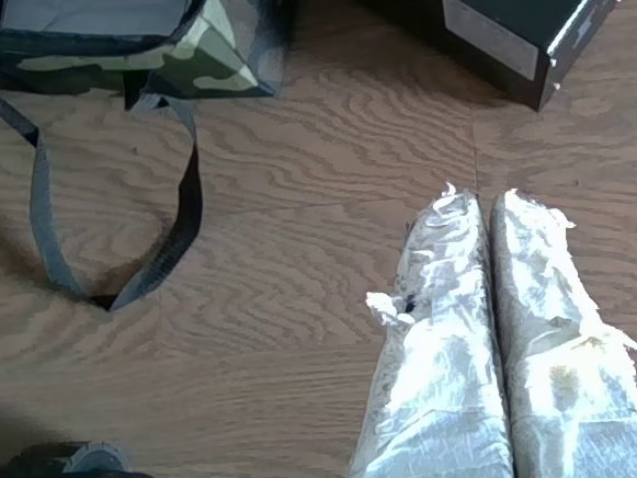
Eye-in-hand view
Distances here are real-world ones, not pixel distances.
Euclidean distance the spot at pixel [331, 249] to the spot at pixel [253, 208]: 84 mm
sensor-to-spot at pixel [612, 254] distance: 587 mm
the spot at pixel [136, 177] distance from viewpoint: 704 mm
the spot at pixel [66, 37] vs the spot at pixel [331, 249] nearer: the spot at pixel [66, 37]
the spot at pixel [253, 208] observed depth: 671 mm
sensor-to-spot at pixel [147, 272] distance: 673 mm
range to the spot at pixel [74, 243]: 705 mm
